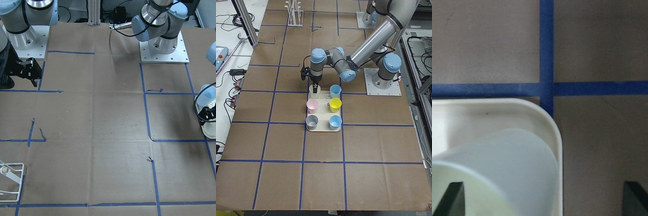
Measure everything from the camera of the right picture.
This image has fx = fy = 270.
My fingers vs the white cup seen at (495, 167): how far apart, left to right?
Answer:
left: 2.9 cm
